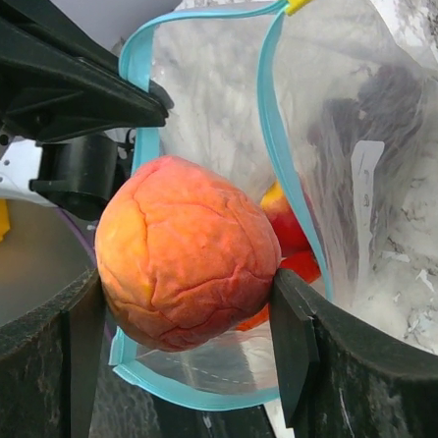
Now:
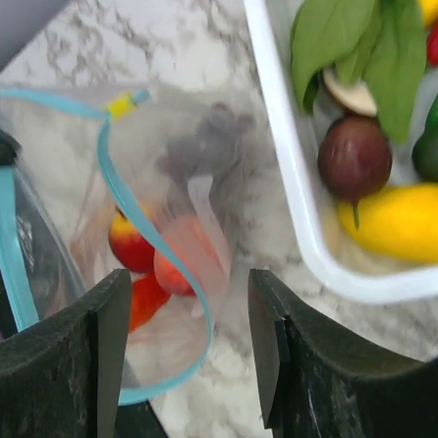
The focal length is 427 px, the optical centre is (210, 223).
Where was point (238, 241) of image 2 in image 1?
[390, 232]
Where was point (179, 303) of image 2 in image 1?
hidden
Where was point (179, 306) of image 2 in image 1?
hidden
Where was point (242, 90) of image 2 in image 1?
[414, 47]
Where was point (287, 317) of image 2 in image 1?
on the gripper
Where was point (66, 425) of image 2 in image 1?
on the gripper
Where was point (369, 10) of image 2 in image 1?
out of view
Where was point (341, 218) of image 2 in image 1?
out of view
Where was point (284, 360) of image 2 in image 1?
on the gripper
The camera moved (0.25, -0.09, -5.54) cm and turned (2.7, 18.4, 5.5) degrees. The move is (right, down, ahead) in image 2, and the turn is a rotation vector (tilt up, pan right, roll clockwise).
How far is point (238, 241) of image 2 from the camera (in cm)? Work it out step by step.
Same point in image 1: (390, 232)
Lens distortion: small
Corrected for the turn = (390, 232) rotated by (-2.7, -18.4, -5.5) degrees = (245, 241)
Shift in x = 245 - 238 = 7 px, too small to triangulate
Depth ~ 43.1 cm
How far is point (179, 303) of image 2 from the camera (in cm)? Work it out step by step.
Same point in image 1: hidden, so can't triangulate
Depth ~ 44.2 cm
